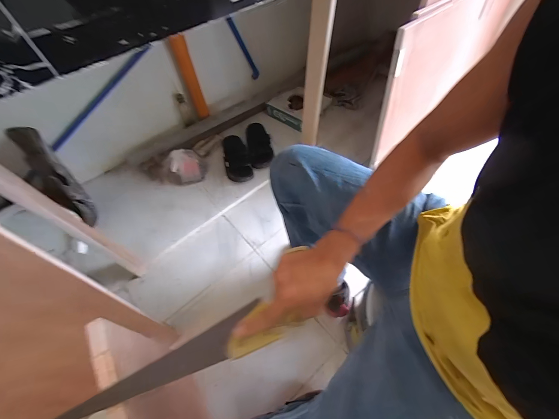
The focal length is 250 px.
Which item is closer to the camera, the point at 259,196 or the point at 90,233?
the point at 90,233

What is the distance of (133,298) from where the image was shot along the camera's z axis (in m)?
0.773

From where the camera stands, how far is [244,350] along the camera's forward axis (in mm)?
326

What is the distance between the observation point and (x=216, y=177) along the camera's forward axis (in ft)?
3.250

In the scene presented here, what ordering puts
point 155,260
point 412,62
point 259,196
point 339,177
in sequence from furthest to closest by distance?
point 259,196, point 155,260, point 412,62, point 339,177

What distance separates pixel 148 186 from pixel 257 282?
0.580 m

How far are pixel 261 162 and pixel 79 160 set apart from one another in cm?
70.3

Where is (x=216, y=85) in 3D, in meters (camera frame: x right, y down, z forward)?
(-0.261, -0.515, 1.025)

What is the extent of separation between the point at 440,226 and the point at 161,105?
1.011m

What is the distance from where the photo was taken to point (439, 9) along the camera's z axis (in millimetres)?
649

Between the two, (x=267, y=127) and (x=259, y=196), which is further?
(x=267, y=127)

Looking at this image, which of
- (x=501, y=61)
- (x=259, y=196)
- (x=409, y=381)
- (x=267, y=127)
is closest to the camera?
(x=501, y=61)

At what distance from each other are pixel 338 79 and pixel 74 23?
1.074 meters

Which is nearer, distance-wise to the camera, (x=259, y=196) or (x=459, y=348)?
(x=459, y=348)

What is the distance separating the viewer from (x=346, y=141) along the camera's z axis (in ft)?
3.844

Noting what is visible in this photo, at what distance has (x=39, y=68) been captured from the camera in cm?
29.1

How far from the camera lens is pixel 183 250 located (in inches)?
34.25

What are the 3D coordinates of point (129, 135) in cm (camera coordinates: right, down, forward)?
(-60.3, -29.7, 99.3)

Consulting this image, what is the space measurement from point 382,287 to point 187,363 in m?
0.313

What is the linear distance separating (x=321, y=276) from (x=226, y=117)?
91.7cm

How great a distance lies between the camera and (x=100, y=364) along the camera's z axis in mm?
311

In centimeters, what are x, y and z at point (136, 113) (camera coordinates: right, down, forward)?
(-54.0, -36.5, 93.5)

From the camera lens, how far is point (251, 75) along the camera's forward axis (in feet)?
3.616
